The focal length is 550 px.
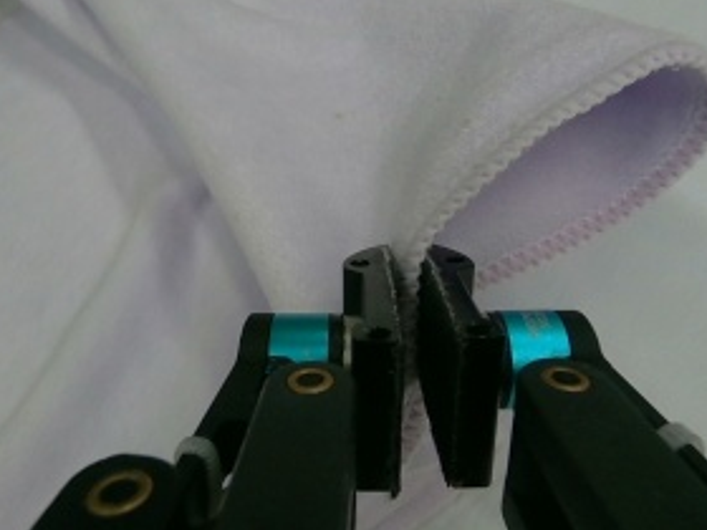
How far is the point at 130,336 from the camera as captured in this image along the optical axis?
181 millimetres

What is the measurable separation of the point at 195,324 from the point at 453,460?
11.6 cm

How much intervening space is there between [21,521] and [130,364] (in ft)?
0.174

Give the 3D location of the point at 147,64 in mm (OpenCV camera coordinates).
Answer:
(-82, -80, 218)

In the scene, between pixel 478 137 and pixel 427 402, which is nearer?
pixel 427 402

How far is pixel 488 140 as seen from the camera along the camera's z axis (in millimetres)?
114

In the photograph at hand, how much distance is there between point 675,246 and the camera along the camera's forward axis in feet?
0.500

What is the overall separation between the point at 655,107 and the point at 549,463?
4.37 inches

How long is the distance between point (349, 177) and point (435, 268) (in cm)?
7.9

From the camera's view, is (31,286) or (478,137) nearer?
(478,137)

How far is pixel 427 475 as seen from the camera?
0.417 ft

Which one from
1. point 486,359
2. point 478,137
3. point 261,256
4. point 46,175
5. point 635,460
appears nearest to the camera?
point 635,460

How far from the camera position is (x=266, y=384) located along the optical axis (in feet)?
0.227

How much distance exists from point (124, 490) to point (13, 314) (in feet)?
0.573

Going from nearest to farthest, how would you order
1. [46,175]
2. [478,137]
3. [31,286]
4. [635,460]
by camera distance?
[635,460]
[478,137]
[31,286]
[46,175]

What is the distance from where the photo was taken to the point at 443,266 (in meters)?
0.100

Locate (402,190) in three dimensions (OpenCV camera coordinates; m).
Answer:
(0.013, -0.020, 0.145)

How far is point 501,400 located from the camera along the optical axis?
81 mm

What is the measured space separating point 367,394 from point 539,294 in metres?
0.086

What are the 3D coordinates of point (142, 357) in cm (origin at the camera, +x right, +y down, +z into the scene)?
(-6.8, 3.0, 17.5)

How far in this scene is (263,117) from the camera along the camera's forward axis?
19.2 centimetres

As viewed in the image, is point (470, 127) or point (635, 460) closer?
point (635, 460)

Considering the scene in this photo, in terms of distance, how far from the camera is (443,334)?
0.284 ft
